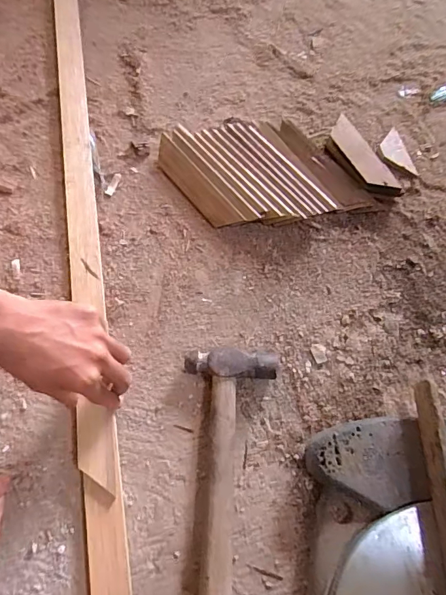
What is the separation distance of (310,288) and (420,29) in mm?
505

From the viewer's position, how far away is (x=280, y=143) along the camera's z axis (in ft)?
1.895

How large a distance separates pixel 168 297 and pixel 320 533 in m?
0.291

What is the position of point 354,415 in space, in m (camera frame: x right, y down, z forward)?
(0.141, 0.127, 0.463)

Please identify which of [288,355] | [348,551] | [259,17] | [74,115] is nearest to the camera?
[348,551]

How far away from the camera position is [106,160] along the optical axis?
0.592 m

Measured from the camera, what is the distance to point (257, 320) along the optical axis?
0.506 m

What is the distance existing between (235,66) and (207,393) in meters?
0.498

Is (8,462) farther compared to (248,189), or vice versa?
(248,189)

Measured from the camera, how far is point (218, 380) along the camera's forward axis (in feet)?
1.477

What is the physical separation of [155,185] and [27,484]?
1.256ft

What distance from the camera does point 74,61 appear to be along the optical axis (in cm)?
66.3

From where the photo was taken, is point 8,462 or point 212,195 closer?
point 8,462

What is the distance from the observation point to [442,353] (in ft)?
1.607

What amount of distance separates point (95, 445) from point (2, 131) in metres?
0.457

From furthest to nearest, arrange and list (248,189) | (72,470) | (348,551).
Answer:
(248,189) > (72,470) > (348,551)

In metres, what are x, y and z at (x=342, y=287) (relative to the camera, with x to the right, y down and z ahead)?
(0.145, -0.012, 0.523)

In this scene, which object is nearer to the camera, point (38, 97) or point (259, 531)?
point (259, 531)

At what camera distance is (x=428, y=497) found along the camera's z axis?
0.400 meters

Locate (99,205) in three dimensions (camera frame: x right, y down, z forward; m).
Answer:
(-0.160, -0.119, 0.559)

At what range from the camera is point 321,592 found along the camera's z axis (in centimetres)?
37.8

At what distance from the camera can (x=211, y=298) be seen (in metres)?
0.512

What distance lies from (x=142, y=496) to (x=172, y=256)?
270 mm
